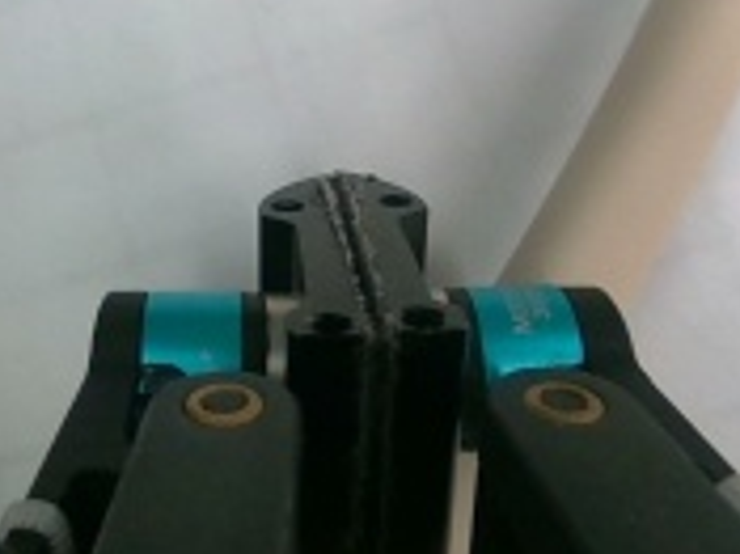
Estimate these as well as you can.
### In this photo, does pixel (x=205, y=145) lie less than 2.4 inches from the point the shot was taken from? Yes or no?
no

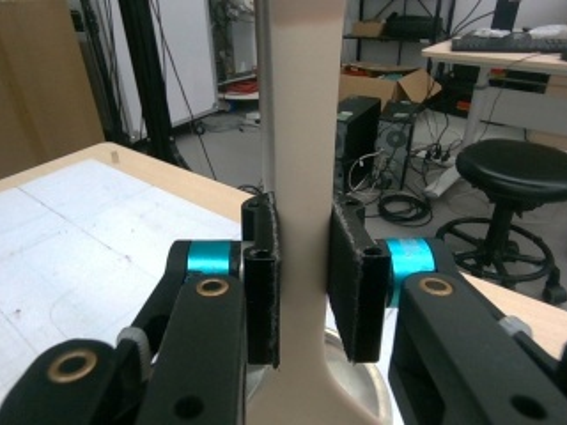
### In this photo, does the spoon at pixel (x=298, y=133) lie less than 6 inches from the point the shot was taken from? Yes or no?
yes

